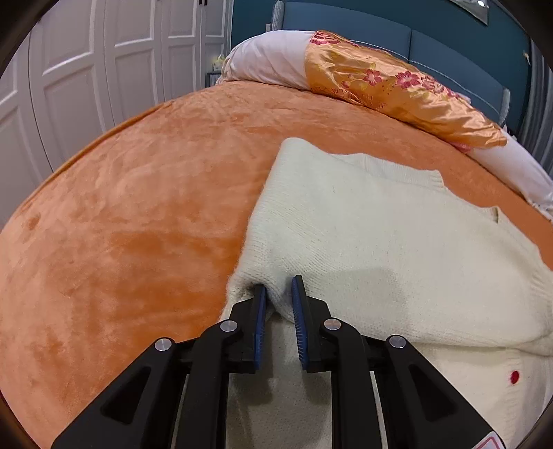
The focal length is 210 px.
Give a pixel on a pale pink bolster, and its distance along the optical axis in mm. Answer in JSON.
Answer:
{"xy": [266, 62], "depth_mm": 550}

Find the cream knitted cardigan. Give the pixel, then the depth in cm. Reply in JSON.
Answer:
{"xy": [380, 241], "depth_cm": 13.6}

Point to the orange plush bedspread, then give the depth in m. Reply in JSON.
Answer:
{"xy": [138, 207], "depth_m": 0.153}

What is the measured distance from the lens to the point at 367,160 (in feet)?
0.696

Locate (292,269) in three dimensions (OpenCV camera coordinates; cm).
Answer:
(0.8, 2.1, 11.9)

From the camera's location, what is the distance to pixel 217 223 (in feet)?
0.493

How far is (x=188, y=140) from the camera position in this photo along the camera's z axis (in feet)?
0.802

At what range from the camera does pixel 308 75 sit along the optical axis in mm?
537

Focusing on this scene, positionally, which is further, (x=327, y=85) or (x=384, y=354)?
(x=327, y=85)

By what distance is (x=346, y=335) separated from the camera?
2.75 inches

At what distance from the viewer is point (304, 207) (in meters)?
0.146

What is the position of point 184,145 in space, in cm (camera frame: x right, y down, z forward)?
(-11.8, -10.9, 23.4)

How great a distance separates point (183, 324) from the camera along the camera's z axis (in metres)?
0.099

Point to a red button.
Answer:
(514, 377)

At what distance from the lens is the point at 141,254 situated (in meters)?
0.123

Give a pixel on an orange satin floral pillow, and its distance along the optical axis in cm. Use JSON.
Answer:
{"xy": [397, 86], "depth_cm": 44.5}

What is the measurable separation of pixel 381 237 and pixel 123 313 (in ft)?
0.575

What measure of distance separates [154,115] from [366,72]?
1.904 ft

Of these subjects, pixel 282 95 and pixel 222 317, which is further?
pixel 282 95

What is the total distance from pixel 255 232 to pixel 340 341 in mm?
80

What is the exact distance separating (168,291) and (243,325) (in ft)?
0.192

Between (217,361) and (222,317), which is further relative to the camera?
(222,317)
